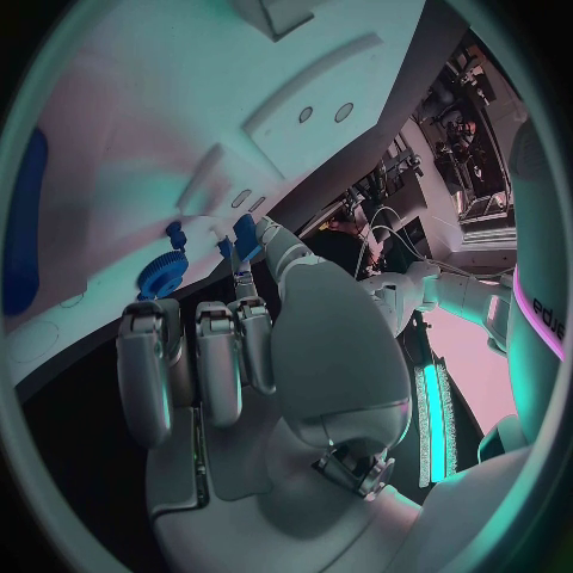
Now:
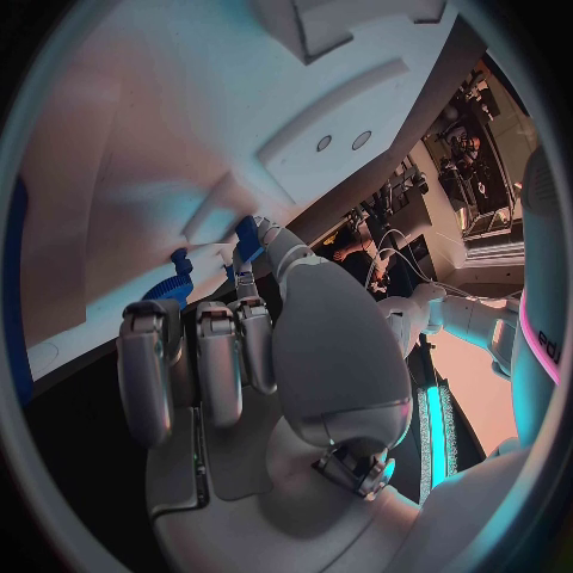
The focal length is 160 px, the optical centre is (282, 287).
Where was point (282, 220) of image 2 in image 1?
[273, 197]
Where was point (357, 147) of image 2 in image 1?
[340, 119]
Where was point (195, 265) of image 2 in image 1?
[189, 238]
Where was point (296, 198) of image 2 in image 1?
[285, 172]
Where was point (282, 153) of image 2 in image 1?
[265, 124]
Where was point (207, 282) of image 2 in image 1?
[202, 261]
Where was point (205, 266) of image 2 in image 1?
[200, 243]
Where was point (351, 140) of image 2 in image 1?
[333, 112]
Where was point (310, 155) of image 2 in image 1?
[294, 126]
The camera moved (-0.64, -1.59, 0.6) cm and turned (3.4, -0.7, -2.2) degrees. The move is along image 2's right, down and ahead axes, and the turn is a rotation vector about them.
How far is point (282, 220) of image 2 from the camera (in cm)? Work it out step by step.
In image 1: (273, 197)
Lens distortion: too large to triangulate
Depth ~ 19.5 cm
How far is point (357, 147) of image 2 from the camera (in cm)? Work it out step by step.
In image 1: (340, 119)
Lens distortion: too large to triangulate
Depth ~ 11.9 cm
